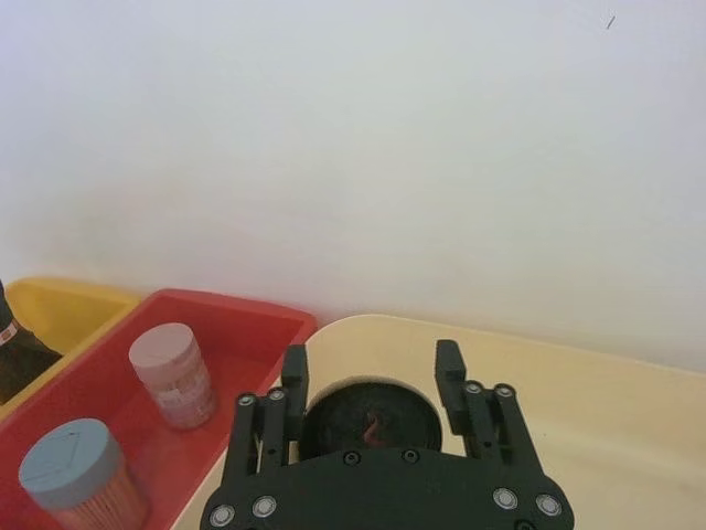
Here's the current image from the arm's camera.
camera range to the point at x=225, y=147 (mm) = 338
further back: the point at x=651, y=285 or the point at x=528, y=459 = point at x=651, y=285
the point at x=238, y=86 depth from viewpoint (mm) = 306
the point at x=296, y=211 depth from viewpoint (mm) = 352
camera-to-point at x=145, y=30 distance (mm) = 303
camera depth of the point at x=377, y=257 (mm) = 354
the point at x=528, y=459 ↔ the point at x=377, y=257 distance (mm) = 239
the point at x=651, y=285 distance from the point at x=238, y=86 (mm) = 320
